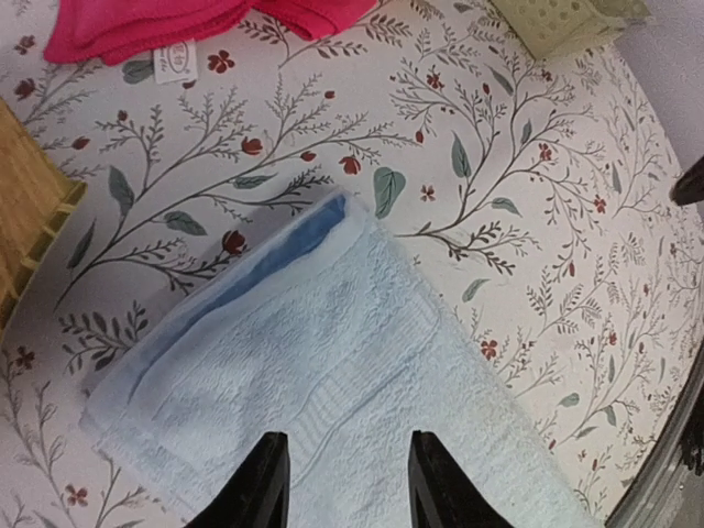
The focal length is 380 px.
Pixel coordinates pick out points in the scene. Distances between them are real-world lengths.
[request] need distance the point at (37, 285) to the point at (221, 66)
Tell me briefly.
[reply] Approximately 6.2 in.
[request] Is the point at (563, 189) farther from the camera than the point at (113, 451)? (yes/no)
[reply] yes
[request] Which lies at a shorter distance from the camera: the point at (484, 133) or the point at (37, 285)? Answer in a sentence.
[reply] The point at (37, 285) is in front.
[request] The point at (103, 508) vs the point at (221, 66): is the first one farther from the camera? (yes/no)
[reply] no
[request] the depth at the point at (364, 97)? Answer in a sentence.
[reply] It's roughly 8.5 in from the lens.
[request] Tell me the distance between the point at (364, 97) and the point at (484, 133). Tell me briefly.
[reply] Approximately 3.5 in.
